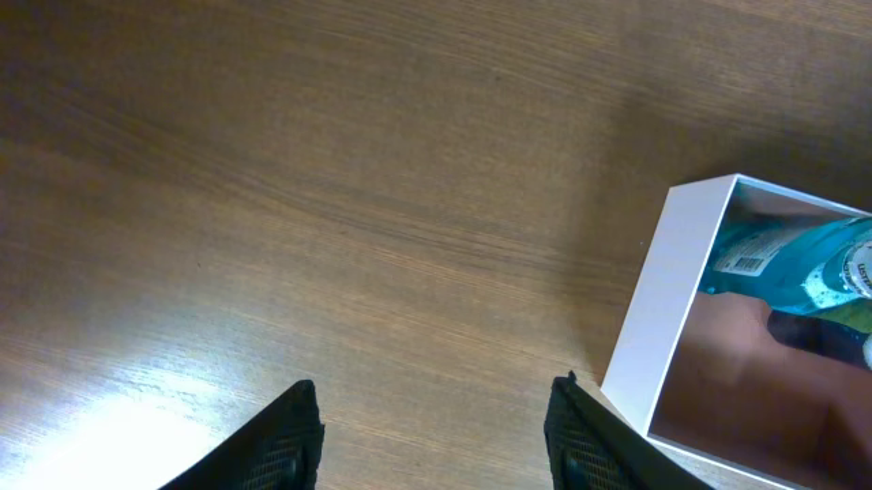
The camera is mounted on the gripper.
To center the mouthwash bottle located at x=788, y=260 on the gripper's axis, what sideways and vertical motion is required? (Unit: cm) Move 21.8 cm right and 5.6 cm down.
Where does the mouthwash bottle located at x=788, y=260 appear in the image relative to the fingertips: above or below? The mouthwash bottle located at x=788, y=260 appears above the fingertips in the image.
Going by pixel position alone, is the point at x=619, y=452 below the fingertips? Yes.
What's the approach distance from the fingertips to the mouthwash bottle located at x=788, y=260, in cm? Roughly 17.0 cm ahead of the tips.
